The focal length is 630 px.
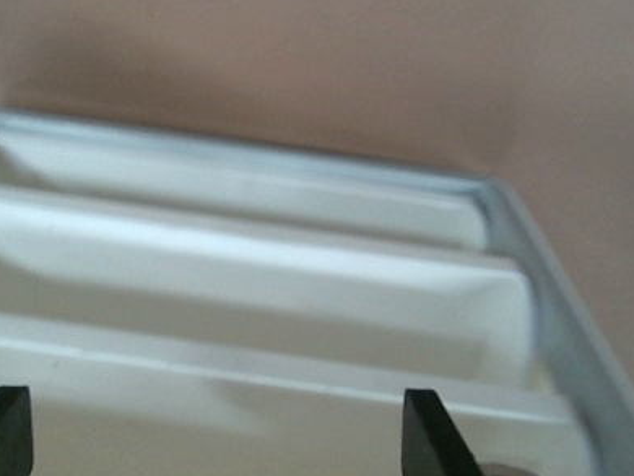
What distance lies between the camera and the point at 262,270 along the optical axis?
0.258 m

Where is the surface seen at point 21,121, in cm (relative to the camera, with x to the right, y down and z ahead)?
(-14.9, -5.9, 30.2)

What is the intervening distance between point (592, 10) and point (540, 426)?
189 mm

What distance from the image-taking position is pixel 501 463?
0.206m

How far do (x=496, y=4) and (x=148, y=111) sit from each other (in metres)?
0.176

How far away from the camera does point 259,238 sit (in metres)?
0.253

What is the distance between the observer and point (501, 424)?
20.1 centimetres

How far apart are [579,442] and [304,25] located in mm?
202

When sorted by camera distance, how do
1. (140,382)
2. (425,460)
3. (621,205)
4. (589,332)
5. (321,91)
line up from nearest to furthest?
(425,460) < (140,382) < (589,332) < (321,91) < (621,205)

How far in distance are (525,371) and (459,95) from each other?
133 millimetres

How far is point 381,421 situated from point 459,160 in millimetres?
167

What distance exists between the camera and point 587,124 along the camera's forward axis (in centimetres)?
31.8

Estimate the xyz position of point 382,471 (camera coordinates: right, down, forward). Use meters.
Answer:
(0.021, 0.076, 0.215)

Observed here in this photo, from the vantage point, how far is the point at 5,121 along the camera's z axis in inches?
11.83

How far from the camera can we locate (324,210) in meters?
0.319

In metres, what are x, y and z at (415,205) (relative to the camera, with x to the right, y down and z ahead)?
(0.048, -0.016, 0.315)

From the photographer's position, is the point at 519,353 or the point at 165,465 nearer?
the point at 165,465

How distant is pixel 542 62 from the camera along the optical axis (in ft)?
0.986

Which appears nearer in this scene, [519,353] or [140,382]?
[140,382]

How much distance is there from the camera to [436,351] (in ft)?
0.898

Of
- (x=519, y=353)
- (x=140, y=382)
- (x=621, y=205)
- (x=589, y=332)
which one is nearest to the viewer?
(x=140, y=382)

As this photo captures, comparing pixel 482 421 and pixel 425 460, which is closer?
pixel 425 460

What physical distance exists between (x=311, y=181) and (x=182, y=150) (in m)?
0.067
